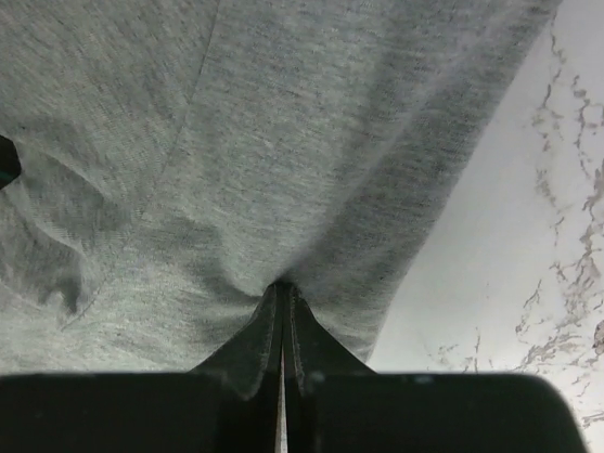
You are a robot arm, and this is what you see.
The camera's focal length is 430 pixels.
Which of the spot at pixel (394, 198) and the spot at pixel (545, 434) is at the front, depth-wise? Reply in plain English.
The spot at pixel (545, 434) is closest.
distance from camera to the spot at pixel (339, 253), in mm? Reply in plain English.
That's 140 mm.
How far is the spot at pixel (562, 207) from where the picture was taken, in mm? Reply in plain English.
It's roughly 125 mm from the lens.
